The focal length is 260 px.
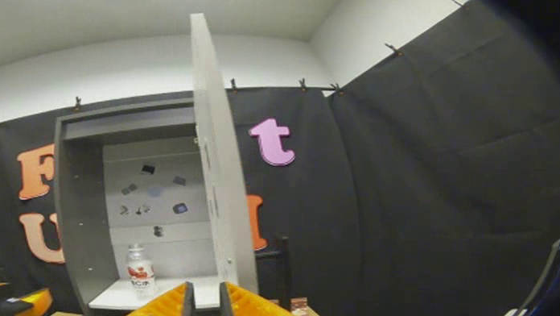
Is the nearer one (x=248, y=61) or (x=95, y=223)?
(x=95, y=223)

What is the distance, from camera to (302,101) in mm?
1523

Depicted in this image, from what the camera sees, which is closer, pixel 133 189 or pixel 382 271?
pixel 133 189

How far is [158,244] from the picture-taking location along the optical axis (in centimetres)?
81.5

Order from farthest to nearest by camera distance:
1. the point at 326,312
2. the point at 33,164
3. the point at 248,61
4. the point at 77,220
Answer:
1. the point at 248,61
2. the point at 326,312
3. the point at 33,164
4. the point at 77,220

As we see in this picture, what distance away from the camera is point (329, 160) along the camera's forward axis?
142.6 centimetres

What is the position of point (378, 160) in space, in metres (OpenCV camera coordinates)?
(0.551, 0.003, 1.345)

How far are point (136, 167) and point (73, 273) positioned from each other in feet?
1.722

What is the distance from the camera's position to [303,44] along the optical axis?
2.482m

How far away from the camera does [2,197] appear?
659mm

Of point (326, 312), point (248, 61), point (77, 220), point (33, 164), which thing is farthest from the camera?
point (248, 61)

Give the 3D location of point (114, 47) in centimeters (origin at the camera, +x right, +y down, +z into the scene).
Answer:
(-122.6, -108.1, 158.2)

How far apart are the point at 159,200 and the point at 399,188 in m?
1.140

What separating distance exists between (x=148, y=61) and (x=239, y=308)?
81.33 inches

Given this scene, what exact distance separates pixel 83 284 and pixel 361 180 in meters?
1.398

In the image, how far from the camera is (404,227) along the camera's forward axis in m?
1.166

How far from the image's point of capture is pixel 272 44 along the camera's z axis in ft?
7.605

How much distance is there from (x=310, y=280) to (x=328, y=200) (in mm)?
477

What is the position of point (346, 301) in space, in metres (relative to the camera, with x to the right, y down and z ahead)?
(0.436, 0.857, 1.189)

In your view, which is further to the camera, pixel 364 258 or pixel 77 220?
pixel 364 258

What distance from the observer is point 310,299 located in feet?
3.736

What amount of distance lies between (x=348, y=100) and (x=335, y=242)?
0.936m

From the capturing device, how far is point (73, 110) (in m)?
1.025
